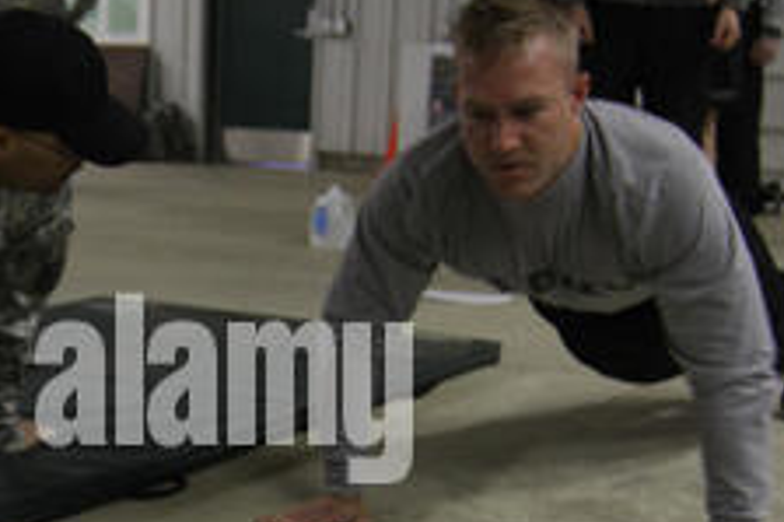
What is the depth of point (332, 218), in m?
5.438
